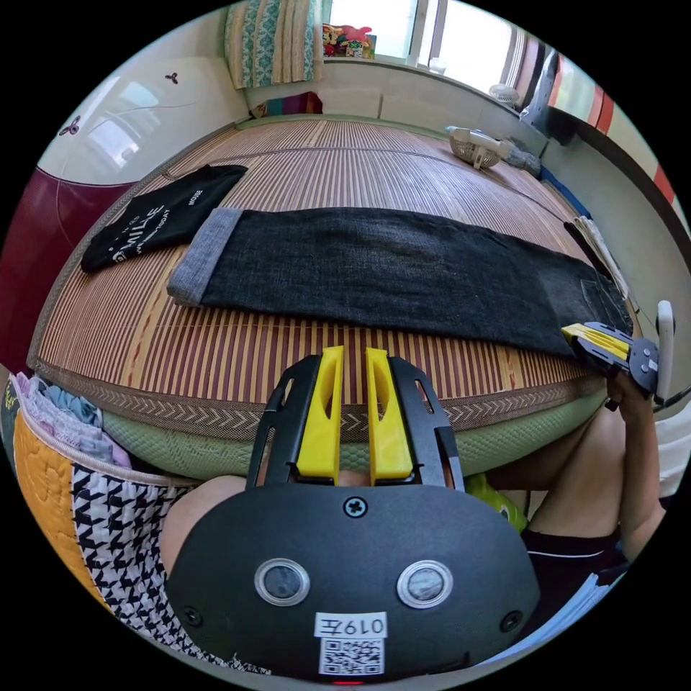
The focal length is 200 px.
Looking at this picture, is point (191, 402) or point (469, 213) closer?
point (191, 402)

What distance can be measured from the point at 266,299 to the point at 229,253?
129 mm

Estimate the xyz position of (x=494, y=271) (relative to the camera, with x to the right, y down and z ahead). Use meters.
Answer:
(0.306, -0.165, 0.345)

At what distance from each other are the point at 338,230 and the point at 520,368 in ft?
1.40

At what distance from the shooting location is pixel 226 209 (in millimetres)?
297

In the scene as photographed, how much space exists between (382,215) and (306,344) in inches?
11.87

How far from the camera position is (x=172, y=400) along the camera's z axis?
22.0cm

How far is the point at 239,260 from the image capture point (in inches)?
11.47

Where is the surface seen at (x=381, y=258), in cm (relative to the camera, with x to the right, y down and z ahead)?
(5.4, -15.4, 32.4)

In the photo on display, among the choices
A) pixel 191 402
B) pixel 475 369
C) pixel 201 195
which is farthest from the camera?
pixel 201 195

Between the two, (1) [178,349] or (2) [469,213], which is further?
(2) [469,213]

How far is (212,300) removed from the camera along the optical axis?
0.25 meters

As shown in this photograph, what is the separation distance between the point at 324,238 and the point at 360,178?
0.33 m

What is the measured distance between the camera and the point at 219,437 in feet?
0.73

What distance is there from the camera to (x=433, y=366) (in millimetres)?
283

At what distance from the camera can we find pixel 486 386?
0.28m

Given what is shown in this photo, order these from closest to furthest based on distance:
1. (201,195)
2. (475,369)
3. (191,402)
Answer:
(191,402) < (475,369) < (201,195)

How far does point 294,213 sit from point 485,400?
0.49 m

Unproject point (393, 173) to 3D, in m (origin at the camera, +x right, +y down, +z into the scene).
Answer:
(0.136, -0.554, 0.488)

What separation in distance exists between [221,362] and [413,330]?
28.1 cm

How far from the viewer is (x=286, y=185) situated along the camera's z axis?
436 mm

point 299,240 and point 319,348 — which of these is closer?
point 319,348

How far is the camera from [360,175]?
18.35 inches
